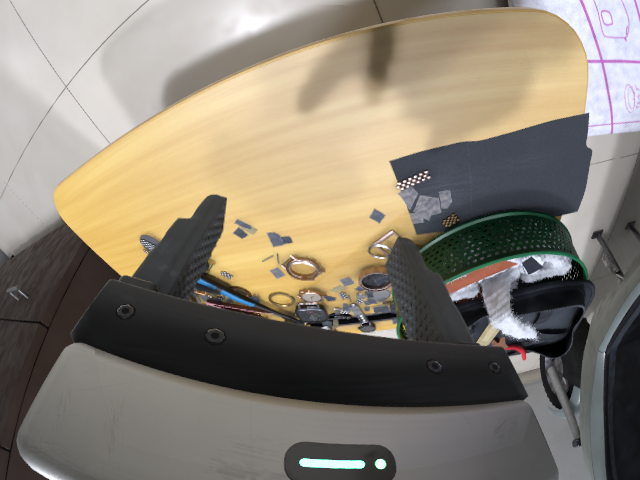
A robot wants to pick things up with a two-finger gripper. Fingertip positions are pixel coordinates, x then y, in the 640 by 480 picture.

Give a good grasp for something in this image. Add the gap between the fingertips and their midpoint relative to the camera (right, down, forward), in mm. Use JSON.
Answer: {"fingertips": [[278, 278], [329, 252]], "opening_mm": 83, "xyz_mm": [-20, 30, 343]}

